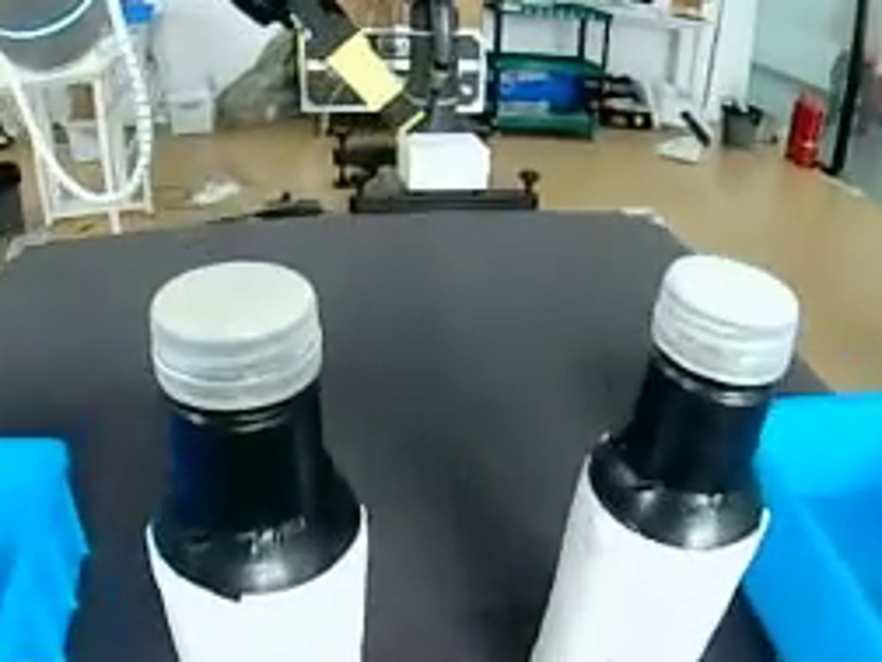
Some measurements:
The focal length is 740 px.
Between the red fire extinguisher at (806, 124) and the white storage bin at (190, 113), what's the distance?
approximately 356cm
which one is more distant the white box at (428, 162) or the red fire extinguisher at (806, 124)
the red fire extinguisher
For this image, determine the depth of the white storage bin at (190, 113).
approximately 378cm
